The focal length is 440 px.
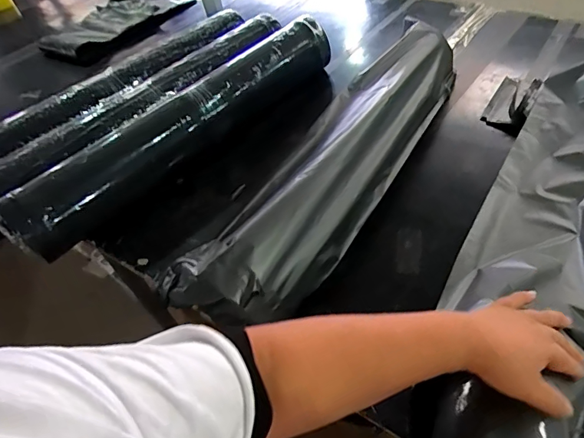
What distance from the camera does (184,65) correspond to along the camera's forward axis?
101.8 centimetres

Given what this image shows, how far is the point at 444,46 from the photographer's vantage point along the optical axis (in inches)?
39.15

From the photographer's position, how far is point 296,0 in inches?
60.40

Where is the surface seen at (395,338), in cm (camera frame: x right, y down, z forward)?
(9.3, 10.6, 38.0)

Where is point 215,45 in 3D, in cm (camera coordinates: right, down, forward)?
(-17.5, -40.8, 107.0)

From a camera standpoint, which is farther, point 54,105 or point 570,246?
point 54,105

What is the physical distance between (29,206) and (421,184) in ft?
2.298

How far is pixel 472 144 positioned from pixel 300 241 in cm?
50.4

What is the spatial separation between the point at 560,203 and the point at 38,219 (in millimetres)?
898

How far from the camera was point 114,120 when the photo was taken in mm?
901

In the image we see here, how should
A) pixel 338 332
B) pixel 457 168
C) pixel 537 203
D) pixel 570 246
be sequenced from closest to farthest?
pixel 338 332
pixel 570 246
pixel 537 203
pixel 457 168

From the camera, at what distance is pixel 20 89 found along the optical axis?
124.2 cm

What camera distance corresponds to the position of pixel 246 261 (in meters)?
0.602

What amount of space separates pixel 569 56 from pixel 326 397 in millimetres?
1162

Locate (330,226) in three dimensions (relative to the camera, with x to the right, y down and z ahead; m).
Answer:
(0.062, 0.013, 0.690)

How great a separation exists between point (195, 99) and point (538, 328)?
0.755 meters

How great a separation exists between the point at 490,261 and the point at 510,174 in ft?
0.722

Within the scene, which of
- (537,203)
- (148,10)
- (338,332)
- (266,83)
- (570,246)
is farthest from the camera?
(148,10)

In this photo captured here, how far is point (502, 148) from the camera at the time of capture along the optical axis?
882 mm

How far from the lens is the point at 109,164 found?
82.2 cm

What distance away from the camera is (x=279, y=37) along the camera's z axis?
106.7 cm

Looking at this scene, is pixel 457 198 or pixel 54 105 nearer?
pixel 457 198

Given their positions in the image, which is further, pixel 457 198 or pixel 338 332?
pixel 457 198
